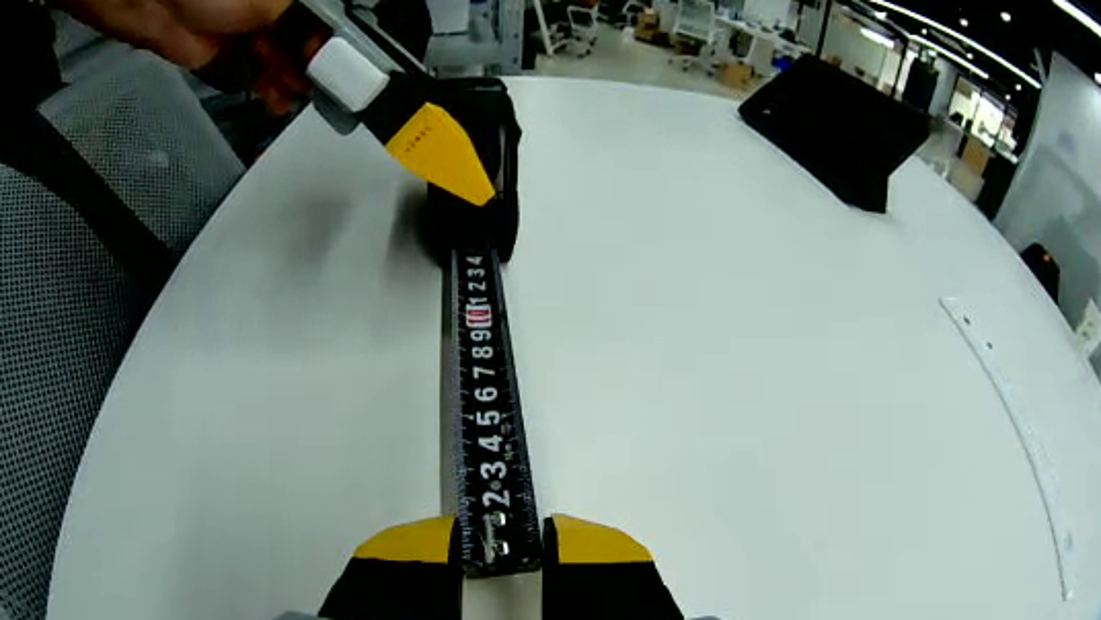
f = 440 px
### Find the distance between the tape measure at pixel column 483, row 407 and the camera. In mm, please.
139 millimetres.

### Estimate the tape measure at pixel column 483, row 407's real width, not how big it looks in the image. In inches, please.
1.0 inches.

